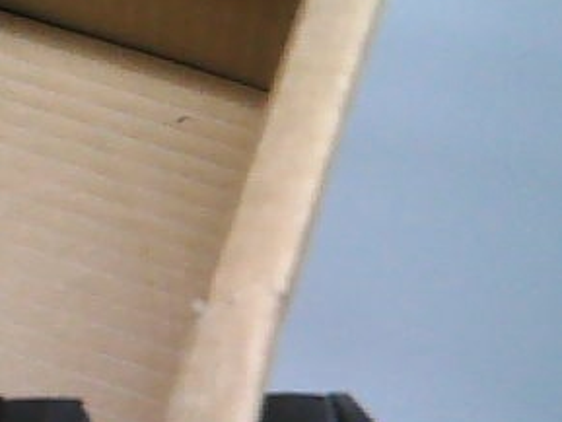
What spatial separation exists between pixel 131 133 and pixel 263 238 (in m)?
0.219

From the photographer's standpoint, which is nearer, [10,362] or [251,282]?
[251,282]

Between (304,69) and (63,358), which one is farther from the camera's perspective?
(63,358)

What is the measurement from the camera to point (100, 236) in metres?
0.289

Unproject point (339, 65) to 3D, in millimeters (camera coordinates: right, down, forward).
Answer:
(6, -15, 100)

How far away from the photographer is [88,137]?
0.302 meters

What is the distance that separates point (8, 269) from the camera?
282 mm

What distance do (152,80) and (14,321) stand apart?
0.299 ft

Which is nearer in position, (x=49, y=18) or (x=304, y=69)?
(x=304, y=69)

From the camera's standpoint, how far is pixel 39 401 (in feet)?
0.331

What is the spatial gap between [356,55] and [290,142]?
0.040 ft

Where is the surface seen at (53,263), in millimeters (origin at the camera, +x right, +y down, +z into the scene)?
(-68, 16, 284)

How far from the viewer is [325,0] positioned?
4.06 inches

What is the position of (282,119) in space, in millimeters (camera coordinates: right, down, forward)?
(0, -9, 98)

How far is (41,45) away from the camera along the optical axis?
0.314 meters

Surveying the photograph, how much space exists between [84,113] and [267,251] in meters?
0.226

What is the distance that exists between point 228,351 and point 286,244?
0.47 inches

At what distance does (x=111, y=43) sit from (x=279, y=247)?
241 mm

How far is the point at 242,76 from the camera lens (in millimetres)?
311

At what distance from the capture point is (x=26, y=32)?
1.035 feet

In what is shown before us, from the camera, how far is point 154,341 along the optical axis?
0.276m
